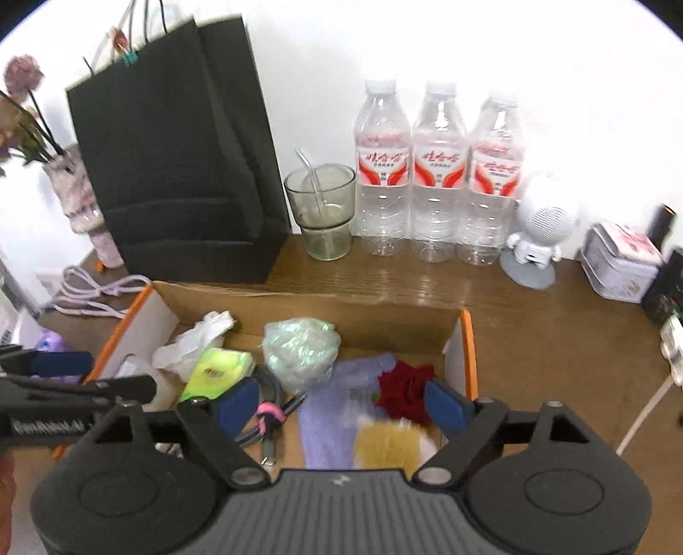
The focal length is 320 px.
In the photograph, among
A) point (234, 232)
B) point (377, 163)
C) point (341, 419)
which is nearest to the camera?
point (341, 419)

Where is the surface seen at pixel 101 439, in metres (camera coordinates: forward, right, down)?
(0.061, -0.065, 0.035)

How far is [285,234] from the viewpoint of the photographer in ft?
1.48

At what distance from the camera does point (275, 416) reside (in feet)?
0.85

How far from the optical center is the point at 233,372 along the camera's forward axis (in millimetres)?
272

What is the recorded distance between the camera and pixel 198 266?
40.1 centimetres

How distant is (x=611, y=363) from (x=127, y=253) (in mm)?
679

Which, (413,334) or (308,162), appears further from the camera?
(308,162)

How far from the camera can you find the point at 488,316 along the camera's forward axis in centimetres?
33.6

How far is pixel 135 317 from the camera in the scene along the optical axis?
0.947ft

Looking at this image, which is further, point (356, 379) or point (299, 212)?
point (299, 212)

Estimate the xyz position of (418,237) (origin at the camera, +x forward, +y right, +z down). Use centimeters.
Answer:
(39.4, 9.7, -9.0)

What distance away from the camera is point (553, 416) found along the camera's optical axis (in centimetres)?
7.5

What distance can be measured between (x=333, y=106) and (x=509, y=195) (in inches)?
9.01

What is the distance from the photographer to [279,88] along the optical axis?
1.021 ft

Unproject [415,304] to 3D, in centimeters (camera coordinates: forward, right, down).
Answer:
(26.2, 6.0, -0.3)

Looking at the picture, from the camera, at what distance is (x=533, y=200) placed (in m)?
0.30

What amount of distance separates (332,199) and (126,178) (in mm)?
271

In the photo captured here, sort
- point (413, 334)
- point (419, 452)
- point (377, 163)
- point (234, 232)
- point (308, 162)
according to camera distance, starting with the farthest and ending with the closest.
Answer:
1. point (308, 162)
2. point (234, 232)
3. point (377, 163)
4. point (413, 334)
5. point (419, 452)

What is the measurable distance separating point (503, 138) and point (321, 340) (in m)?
0.28

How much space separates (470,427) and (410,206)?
0.33 meters

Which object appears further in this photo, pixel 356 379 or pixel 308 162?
pixel 308 162

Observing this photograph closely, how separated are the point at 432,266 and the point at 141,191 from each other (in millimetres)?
391
